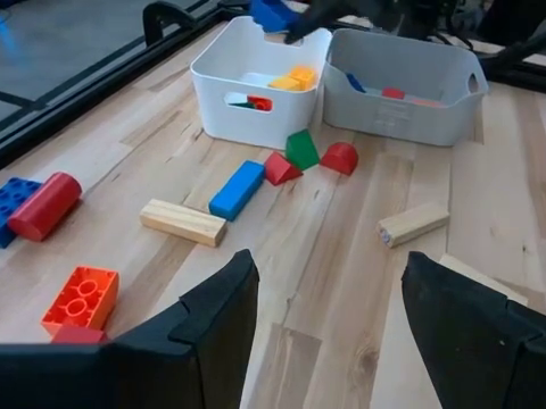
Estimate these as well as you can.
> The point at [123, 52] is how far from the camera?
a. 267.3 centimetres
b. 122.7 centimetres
a
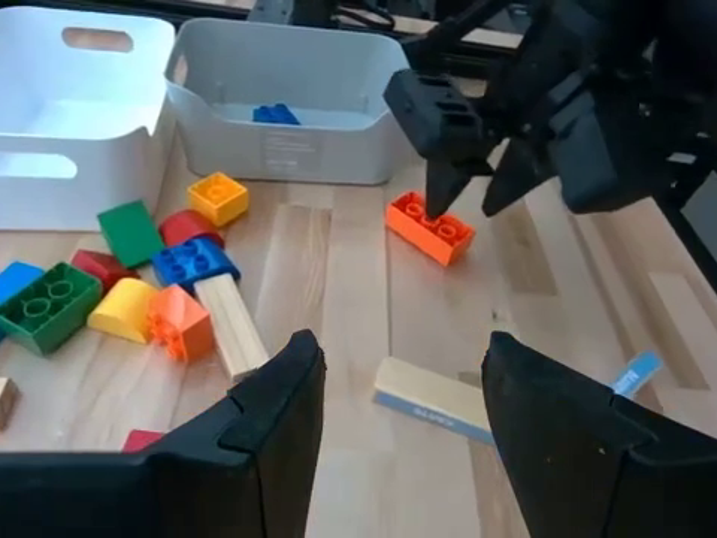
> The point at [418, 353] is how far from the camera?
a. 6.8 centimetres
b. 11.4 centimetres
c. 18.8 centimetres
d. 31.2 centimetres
d
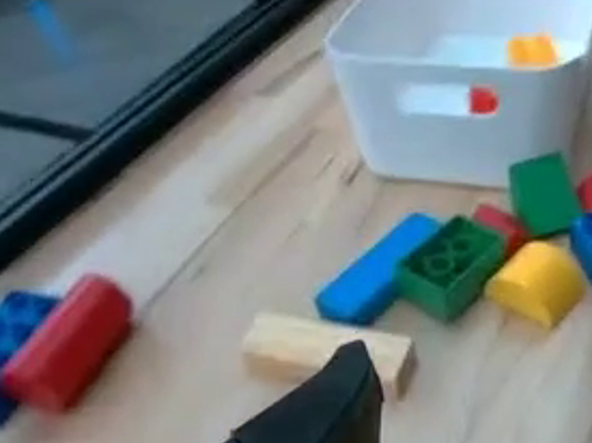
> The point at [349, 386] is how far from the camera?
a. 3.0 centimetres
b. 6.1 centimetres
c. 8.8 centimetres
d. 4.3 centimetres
c
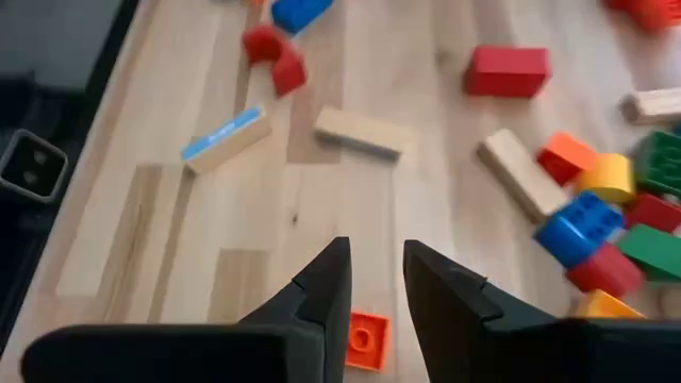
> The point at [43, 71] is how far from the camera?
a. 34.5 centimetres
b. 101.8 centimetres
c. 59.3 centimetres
a
